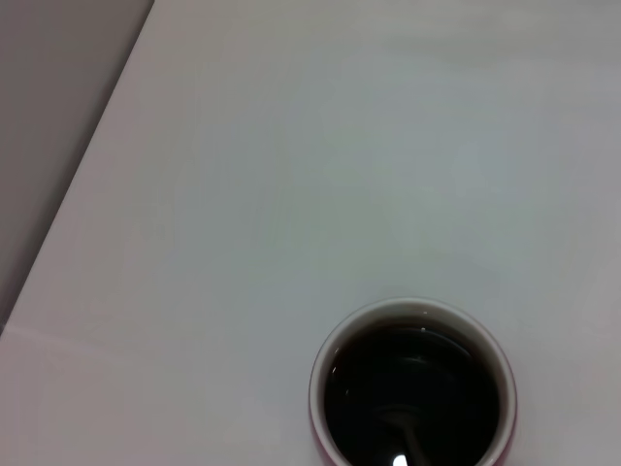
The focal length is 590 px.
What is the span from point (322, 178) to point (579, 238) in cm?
15.3

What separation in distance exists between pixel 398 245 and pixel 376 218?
2.1 cm

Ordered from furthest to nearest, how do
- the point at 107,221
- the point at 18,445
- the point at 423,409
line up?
the point at 107,221, the point at 18,445, the point at 423,409

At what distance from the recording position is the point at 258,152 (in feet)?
1.281

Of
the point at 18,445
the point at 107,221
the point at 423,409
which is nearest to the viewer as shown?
the point at 423,409

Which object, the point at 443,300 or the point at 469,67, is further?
the point at 469,67

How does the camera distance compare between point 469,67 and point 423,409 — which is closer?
point 423,409

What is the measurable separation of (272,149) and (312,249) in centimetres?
7.7

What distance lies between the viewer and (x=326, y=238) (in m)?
0.358

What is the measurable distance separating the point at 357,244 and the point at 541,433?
139mm

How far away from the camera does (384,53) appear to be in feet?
1.342

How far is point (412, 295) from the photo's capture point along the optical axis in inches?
13.22

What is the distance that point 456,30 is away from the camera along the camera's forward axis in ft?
1.341

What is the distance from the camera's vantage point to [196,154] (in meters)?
0.397

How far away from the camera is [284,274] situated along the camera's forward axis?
352mm

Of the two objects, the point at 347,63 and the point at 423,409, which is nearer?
the point at 423,409

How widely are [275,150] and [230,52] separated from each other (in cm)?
9.3

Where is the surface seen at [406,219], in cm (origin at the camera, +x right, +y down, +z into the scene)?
(6.1, -0.9, 35.5)

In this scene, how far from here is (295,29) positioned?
1.412ft

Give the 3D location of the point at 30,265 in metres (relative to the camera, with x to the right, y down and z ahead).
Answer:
(-0.177, 0.019, 0.386)

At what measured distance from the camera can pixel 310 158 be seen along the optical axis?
38.2 centimetres

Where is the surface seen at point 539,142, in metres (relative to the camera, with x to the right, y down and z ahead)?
(0.144, -0.057, 0.363)

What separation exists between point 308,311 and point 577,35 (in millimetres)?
255
